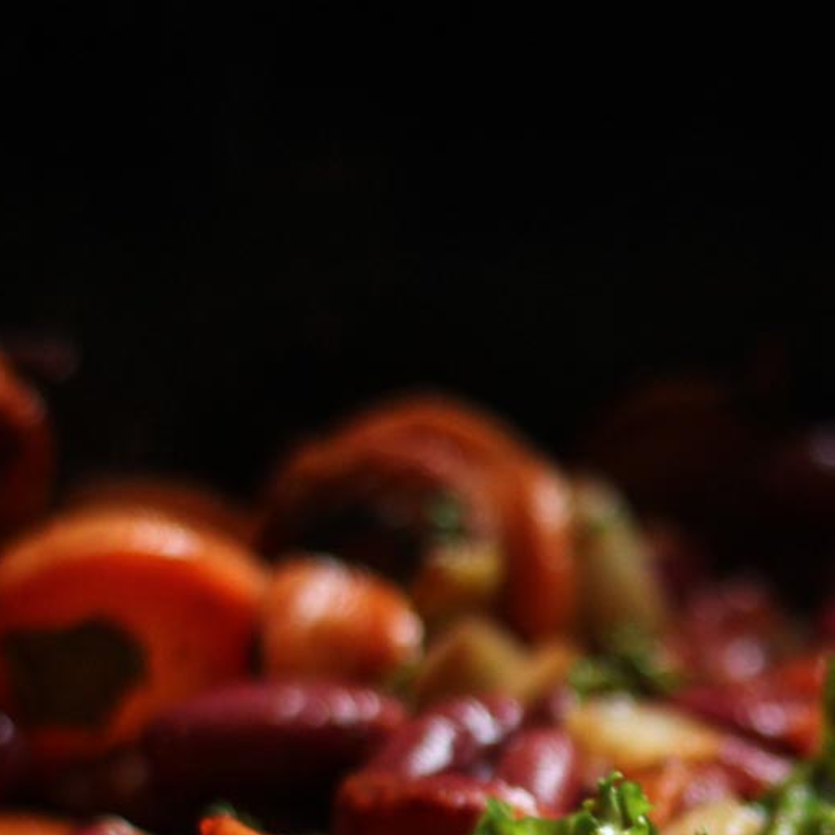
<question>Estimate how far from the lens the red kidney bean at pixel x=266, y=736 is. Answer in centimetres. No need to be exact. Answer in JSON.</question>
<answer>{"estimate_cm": 20}</answer>
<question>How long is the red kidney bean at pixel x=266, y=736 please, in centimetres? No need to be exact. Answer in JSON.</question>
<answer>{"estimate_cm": 2}</answer>
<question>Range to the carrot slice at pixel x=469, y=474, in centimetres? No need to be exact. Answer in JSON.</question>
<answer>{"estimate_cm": 24}</answer>
